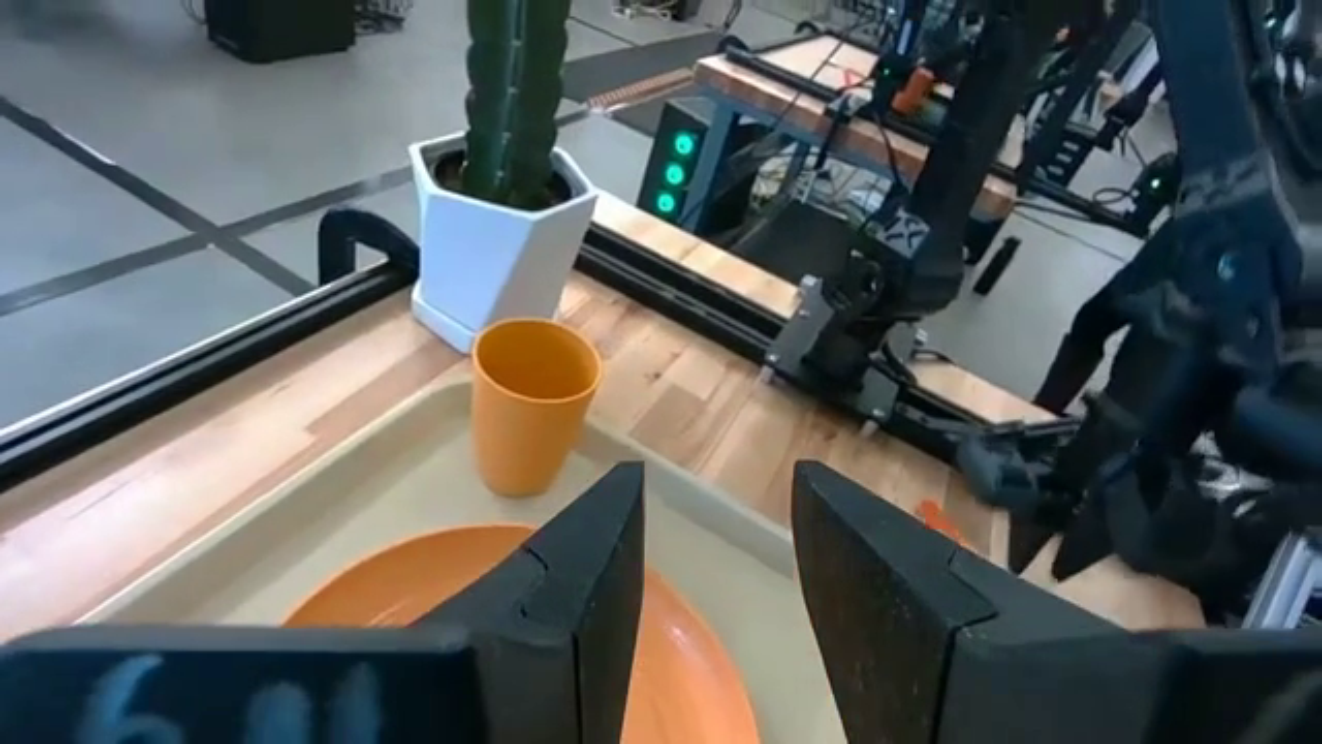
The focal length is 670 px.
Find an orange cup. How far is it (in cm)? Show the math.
Position in the image: (533, 360)
Endpoints: (537, 319), (537, 492)
Size in the image = 492 − 319 = 173 px
Physical size ≈ 11.6 cm
Depth = focal length × physical size / size in the image = 670 × 11.6 / 173 = 44.9 cm
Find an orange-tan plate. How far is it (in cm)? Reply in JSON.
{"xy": [690, 709], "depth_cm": 36.4}
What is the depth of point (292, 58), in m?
3.060
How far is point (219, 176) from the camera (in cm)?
220.7
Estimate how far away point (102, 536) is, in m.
0.360
